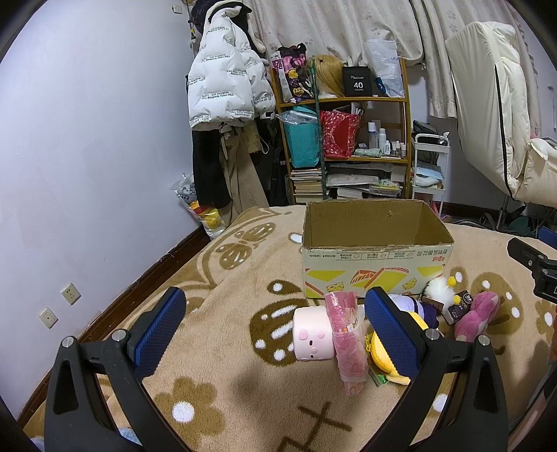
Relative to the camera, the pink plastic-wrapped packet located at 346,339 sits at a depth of 21 cm.
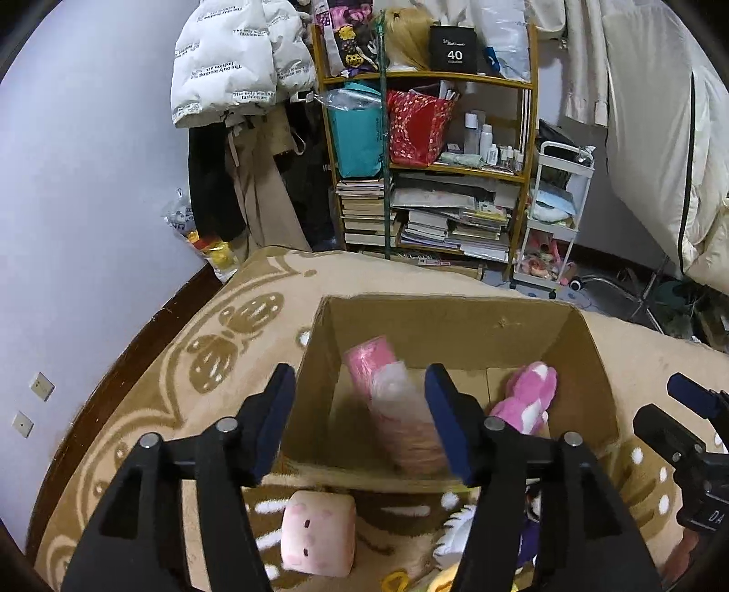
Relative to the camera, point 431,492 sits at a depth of 20 cm.
